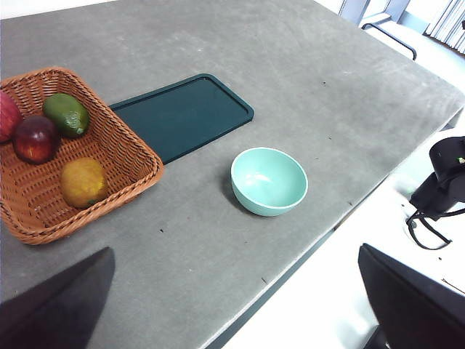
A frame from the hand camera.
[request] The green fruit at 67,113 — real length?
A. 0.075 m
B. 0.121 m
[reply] A
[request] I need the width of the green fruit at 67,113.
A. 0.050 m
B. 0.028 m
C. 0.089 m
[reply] A
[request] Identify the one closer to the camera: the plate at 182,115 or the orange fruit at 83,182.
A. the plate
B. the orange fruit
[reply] B
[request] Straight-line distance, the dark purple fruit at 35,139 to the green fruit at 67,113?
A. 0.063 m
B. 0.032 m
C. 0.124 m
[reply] A
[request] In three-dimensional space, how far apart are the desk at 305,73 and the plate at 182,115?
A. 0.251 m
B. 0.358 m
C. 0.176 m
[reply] B
